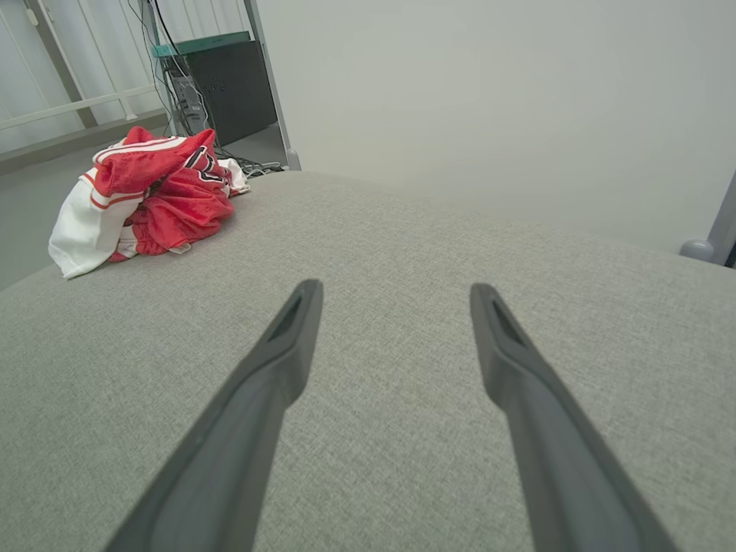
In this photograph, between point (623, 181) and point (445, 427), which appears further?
point (623, 181)

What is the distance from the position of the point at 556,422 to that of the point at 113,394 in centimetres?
27.2

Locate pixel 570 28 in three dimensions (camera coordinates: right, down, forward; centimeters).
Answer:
(27.8, -34.3, 48.2)

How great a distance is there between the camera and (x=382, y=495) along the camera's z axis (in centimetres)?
16.7

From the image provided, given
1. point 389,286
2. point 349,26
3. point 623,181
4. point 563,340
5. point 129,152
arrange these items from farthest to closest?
point 349,26 → point 623,181 → point 129,152 → point 389,286 → point 563,340

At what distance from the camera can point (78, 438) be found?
0.745 ft

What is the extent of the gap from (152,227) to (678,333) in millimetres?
439

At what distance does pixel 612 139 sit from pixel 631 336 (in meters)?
0.424

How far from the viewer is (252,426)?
0.067 m

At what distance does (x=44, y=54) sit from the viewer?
7.800 feet

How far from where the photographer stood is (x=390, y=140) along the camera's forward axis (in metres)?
0.814

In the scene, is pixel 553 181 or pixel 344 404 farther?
pixel 553 181

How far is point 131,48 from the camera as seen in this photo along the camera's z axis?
269.5cm

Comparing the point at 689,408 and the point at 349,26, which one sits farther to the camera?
the point at 349,26

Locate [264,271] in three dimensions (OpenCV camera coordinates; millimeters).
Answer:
(-90, -5, 334)

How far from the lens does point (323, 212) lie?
0.428 metres

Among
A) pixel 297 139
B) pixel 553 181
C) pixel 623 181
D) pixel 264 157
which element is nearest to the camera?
pixel 623 181

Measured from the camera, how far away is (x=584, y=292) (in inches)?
10.10

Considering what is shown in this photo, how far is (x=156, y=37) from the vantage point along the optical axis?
1.829 metres

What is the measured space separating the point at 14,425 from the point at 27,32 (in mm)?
3143

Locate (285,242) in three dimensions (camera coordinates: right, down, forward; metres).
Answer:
(-0.080, -0.033, 0.373)

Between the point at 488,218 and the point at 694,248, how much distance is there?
355 mm

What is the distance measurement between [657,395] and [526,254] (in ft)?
0.499
